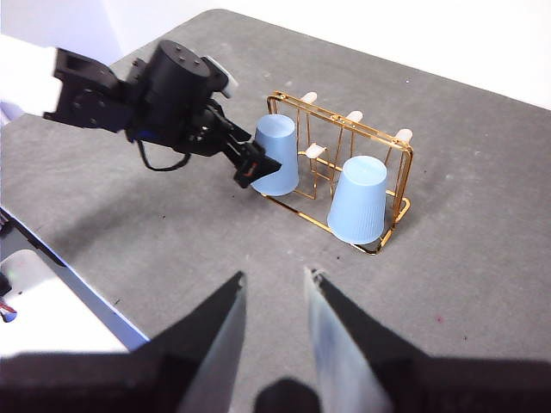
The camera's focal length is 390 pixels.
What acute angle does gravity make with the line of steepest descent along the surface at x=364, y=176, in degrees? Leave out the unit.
89

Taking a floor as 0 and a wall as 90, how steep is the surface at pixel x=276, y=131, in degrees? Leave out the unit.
9

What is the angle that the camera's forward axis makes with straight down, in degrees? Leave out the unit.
38

